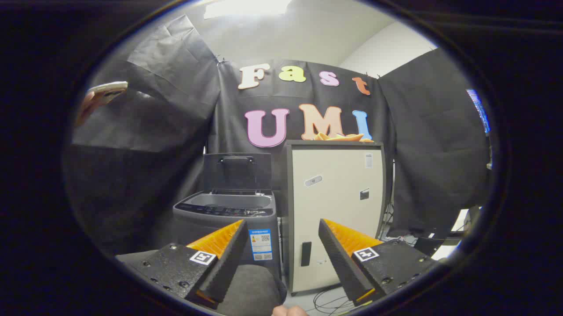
depth check: the point at (237,159) vs point (301,61), which is farther
Point (301,61)

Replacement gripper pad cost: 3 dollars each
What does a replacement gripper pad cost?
3 dollars each

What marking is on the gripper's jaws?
Black-and-white square markers

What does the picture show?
A fisheye view past two gripper jaws of a dark washing machine with its lid up beside a pale cabinet, with colourful letters on black fabric behind them.

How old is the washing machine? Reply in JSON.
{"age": null, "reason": "can't tell from the photo"}

For this image, determine the depth of the dark grey top-loading washing machine at (226,219). Give it in inches.
14.7 in

How far off is point (378,118) from whoever took this picture? Give it in inches.
40.6 in

